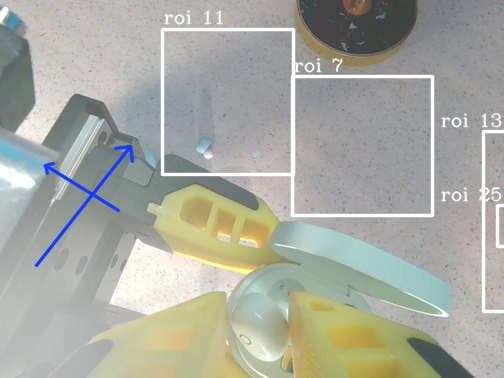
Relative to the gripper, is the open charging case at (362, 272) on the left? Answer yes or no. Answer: No
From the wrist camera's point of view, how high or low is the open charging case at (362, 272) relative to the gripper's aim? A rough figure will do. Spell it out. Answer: Up by two centimetres
